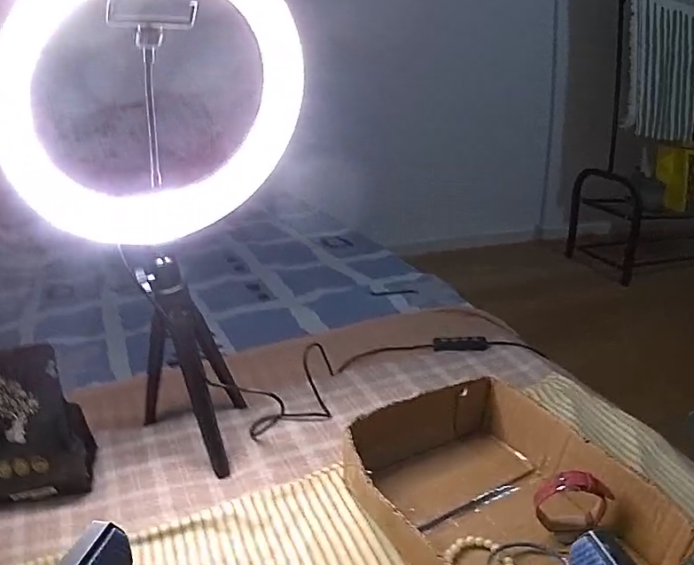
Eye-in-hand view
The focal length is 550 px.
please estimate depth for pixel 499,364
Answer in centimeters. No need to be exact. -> Approximately 65 cm.
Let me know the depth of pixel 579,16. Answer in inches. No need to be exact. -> Approximately 79 in.
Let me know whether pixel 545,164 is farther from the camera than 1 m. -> Yep.
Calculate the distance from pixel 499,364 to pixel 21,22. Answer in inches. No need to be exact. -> Approximately 24 in.
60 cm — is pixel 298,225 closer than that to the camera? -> Nope.
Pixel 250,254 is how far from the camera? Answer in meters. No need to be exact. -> Approximately 1.13 m.
